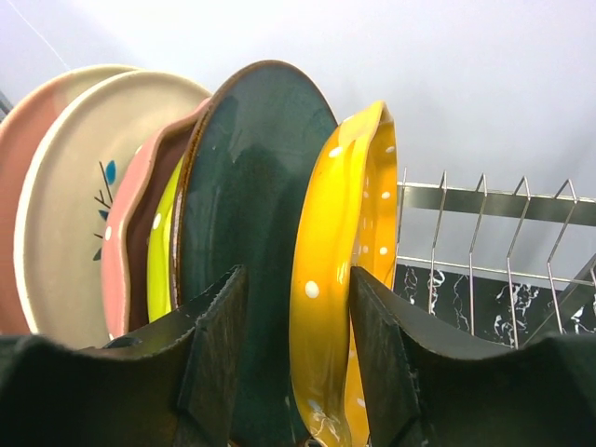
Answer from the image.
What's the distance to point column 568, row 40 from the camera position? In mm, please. ~340 mm.
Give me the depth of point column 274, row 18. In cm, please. ~40.3 cm.
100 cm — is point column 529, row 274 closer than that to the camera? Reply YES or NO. YES.
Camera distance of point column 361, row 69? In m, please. ~0.420 m.
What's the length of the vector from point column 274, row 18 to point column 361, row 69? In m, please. ~0.113 m.
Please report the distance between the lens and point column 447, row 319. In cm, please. ~61.0 cm.
